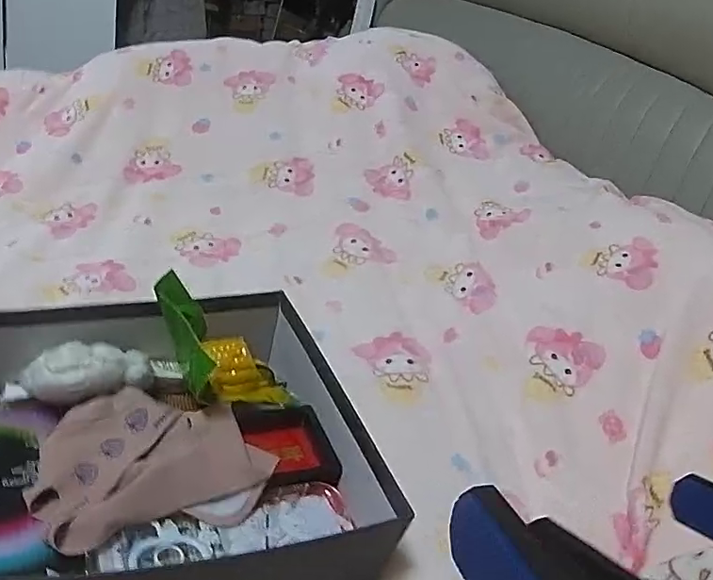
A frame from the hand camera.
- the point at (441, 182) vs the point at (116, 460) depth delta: 48.4 cm
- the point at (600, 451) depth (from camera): 45.9 cm
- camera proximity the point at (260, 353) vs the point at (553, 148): the point at (260, 353)
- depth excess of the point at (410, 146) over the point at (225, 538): 54.2 cm
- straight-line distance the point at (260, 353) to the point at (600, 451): 31.9 cm
